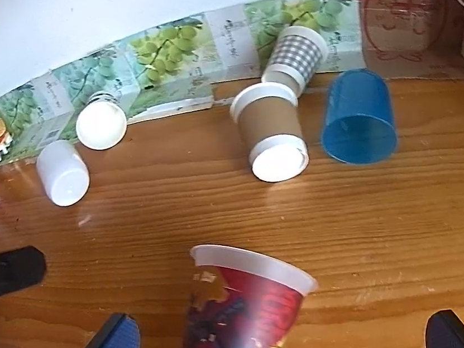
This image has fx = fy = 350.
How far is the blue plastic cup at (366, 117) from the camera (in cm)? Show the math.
Actual size ≈ 6.3 cm
Edge pixels: (325, 117), (393, 117)
Size in the image = 393 - 325 = 68 px
Depth = focal length · actual size / size in the image = 350 · 6.3 / 68 = 32.4 cm
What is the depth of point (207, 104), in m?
0.452
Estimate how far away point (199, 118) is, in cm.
43.8
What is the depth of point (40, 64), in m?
0.462
